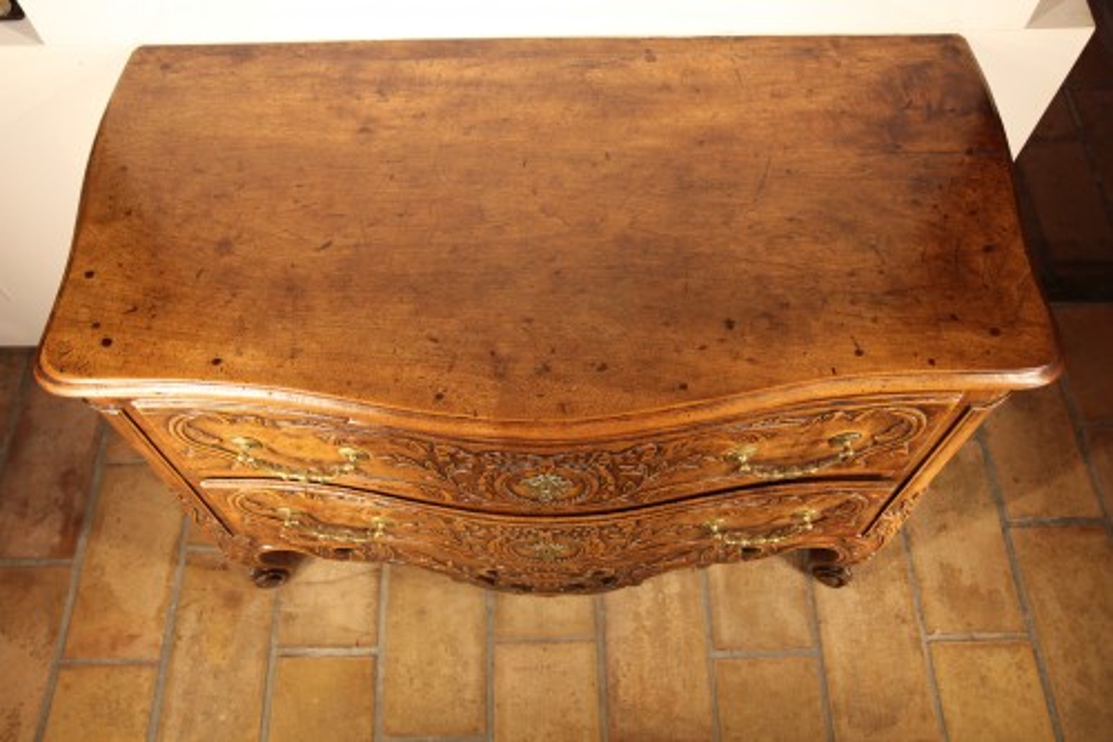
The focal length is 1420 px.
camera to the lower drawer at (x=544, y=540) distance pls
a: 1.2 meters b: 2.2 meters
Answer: b
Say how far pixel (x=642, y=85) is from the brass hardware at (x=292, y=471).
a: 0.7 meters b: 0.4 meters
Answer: a
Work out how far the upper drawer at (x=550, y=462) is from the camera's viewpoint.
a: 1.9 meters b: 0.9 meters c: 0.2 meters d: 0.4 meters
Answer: a
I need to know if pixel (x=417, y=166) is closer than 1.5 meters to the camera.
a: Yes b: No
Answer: b
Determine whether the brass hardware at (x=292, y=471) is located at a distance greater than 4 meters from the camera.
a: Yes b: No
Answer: b
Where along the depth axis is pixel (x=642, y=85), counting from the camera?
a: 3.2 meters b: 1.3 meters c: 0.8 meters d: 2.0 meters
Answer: d
